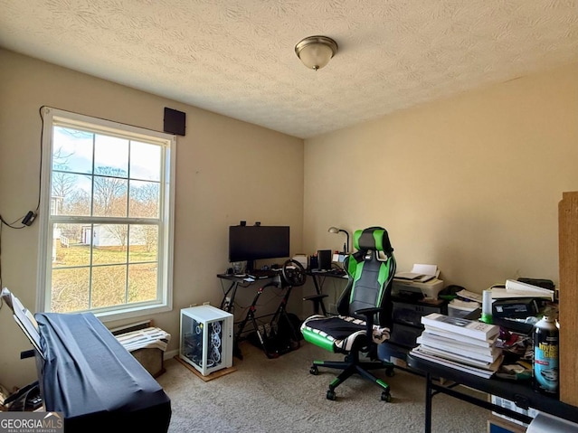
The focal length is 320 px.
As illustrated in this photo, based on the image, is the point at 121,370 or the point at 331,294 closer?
the point at 121,370

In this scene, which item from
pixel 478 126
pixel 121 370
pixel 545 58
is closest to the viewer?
pixel 121 370

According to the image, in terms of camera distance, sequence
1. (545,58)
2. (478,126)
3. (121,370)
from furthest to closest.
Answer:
(478,126)
(545,58)
(121,370)

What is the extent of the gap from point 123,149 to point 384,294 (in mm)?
2649

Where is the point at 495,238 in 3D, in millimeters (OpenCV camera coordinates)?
(1748, 184, 2681)

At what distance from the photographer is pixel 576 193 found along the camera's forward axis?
830 millimetres

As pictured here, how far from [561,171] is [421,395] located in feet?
6.56

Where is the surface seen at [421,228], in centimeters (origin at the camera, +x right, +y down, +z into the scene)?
(132, 12, 317)

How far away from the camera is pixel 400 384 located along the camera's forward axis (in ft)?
8.50

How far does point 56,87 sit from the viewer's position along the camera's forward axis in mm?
2476

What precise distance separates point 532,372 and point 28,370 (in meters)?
3.11

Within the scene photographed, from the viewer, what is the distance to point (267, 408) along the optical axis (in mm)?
2248

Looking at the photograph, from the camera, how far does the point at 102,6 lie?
177cm

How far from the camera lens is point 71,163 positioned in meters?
2.62

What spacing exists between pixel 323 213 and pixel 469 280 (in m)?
1.83

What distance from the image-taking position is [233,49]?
7.15 feet

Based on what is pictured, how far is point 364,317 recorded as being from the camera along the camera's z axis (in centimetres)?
279

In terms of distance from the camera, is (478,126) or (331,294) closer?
(478,126)

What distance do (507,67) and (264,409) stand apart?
10.2ft

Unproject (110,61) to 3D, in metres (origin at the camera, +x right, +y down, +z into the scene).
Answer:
(-1.34, -1.16, 2.38)

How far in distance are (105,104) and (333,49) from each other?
1.96 meters

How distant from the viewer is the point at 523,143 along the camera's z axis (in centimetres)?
256

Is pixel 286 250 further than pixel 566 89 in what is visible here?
Yes
